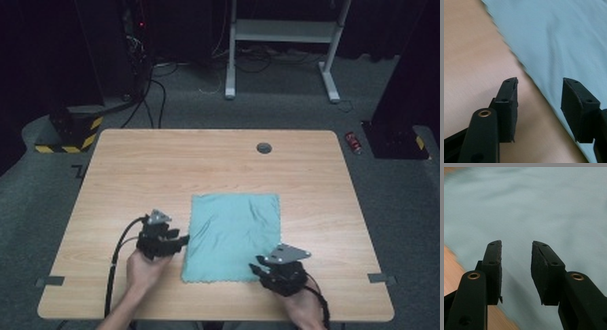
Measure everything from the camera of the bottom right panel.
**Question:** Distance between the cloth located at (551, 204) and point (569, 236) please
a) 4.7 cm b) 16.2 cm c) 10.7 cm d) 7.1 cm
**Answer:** a

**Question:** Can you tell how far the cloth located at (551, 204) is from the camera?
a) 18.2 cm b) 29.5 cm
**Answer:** a

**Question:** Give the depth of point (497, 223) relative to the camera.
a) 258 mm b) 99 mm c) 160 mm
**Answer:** c

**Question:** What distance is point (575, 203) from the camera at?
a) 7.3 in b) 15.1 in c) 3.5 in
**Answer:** a

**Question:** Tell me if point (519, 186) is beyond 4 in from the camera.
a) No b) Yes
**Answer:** b

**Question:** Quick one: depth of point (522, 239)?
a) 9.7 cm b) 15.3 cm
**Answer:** b

